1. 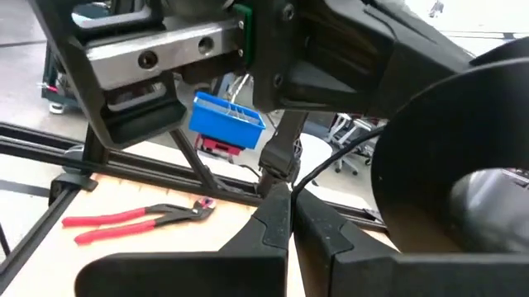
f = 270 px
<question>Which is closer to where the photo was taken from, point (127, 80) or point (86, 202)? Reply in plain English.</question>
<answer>Point (127, 80) is closer to the camera.</answer>
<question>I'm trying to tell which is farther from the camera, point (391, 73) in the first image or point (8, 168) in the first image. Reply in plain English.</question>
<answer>Point (8, 168) in the first image is the farther one.</answer>
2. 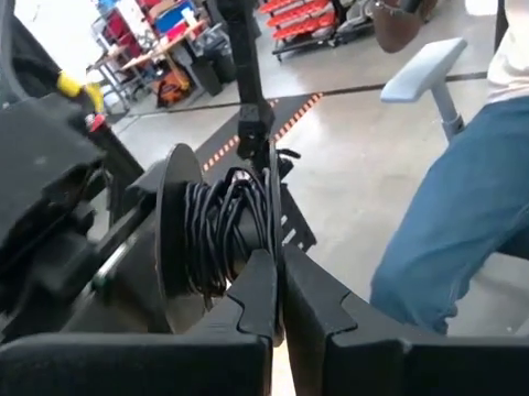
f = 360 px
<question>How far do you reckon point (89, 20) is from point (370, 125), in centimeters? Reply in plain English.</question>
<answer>approx 435.1 cm</answer>
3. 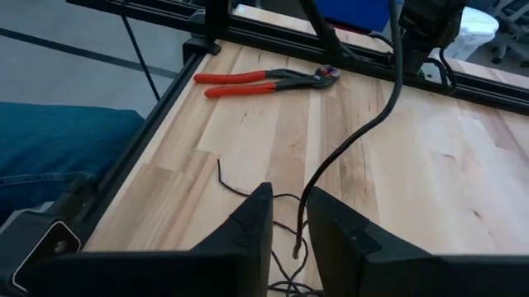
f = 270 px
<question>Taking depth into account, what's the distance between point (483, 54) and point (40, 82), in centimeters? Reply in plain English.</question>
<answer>Best guess: 374.5 cm.</answer>
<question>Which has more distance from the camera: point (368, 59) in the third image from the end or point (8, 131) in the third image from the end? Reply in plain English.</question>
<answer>Point (8, 131) in the third image from the end is further away.</answer>
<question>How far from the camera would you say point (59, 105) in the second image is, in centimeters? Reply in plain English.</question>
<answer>About 13.0 cm.</answer>
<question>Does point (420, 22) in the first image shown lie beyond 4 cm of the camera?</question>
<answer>yes</answer>
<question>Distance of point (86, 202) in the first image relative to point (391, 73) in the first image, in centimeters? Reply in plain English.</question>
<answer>Looks like 48.2 cm.</answer>
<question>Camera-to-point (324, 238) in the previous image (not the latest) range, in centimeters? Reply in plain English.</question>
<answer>Around 166.9 cm.</answer>
